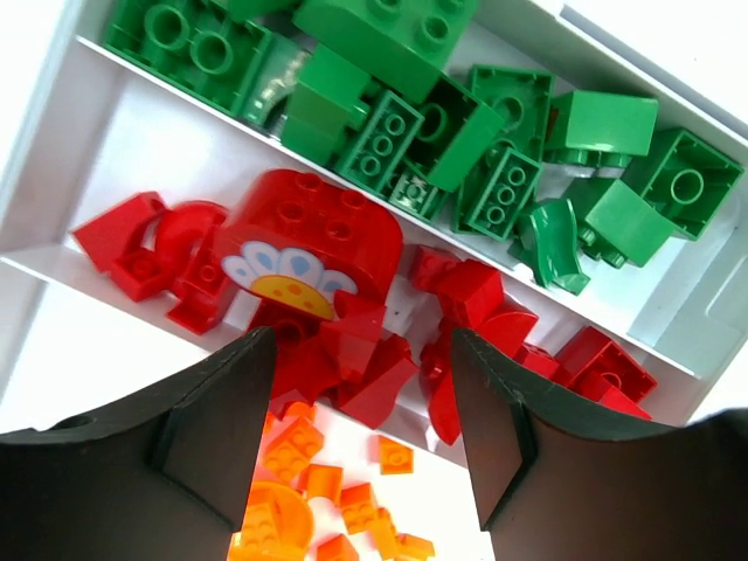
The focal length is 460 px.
Input: Give the lateral move that would center the gripper on the small orange brick at (320, 479). Answer in cm.
Output: Left: 2.1 cm.
Input: From the tips of the fingers, how far forward along the approach axis is the green brick at (686, 178)? Answer in cm.
Output: ~6.4 cm.
Input: How far laterally do the gripper fingers have to travel to be aligned with the green brick at (686, 178)? Answer in cm.
Output: Right: 12.8 cm.
Input: Say whether the arm needs to shift left or right to align with the small orange lego at (395, 456).
Output: Right.
